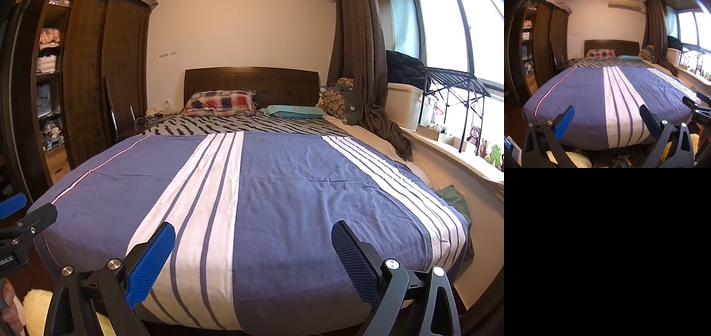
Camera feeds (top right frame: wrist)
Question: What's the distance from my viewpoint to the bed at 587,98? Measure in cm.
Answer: 41.8 cm

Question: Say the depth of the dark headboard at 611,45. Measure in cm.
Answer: 188.7 cm

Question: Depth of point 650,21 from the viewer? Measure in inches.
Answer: 52.6 in

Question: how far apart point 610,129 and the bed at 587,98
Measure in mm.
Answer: 215 mm

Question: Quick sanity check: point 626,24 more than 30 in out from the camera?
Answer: Yes

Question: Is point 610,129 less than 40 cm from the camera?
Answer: Yes

